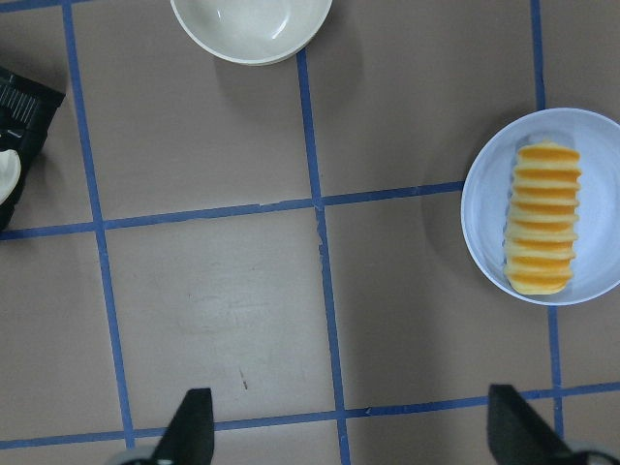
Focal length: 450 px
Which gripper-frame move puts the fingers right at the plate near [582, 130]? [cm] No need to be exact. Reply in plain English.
Travel 26 cm to the right, 13 cm up and 32 cm forward.

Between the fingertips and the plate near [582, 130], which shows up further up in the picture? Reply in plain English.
In the picture, the plate near [582, 130] appears further up.

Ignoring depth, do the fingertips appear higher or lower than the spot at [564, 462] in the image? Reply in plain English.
The fingertips are higher in the image.

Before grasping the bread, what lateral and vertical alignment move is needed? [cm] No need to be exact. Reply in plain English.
20 cm to the right and 2 cm up, roughly.

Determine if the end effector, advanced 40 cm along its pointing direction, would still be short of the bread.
no

